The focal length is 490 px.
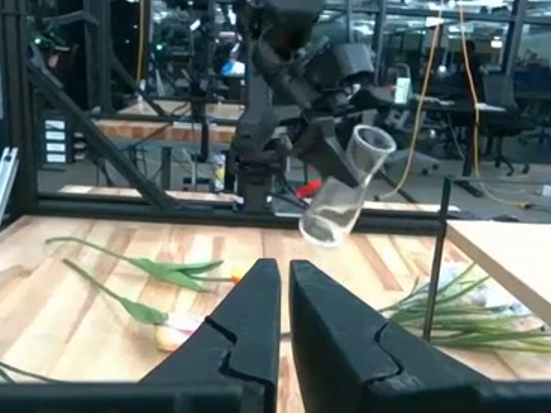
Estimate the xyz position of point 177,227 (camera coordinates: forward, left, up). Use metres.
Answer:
(0.744, 0.150, -0.032)

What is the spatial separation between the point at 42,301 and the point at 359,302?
1.618 feet

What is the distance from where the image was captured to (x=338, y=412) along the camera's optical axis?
0.074 meters

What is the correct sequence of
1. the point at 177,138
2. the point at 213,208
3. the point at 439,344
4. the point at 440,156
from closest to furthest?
1. the point at 439,344
2. the point at 213,208
3. the point at 177,138
4. the point at 440,156

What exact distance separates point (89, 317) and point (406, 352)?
18.33 inches

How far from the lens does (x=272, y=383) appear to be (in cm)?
6.1

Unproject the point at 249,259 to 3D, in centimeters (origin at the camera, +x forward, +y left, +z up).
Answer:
(65.1, 3.5, -6.9)

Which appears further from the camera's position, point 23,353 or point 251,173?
point 251,173

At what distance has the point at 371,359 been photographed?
0.215 ft

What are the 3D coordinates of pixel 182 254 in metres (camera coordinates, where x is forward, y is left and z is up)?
(0.643, 0.124, -0.063)

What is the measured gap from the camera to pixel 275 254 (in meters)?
0.669

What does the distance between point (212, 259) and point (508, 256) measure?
15.65 inches

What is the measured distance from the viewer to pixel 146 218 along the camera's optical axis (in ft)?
2.489

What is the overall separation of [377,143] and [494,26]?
14.963ft

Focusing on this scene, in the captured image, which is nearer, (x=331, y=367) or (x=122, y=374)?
(x=331, y=367)

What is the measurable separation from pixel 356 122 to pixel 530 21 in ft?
15.197

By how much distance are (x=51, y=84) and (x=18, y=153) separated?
4.55 inches

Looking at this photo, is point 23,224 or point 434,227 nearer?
point 23,224

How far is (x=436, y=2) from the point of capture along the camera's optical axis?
4.294 m

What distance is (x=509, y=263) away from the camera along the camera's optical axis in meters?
0.308

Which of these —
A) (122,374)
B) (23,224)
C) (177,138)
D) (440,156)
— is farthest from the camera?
(440,156)

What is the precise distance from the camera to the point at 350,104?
53.7cm

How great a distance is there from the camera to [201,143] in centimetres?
171.4
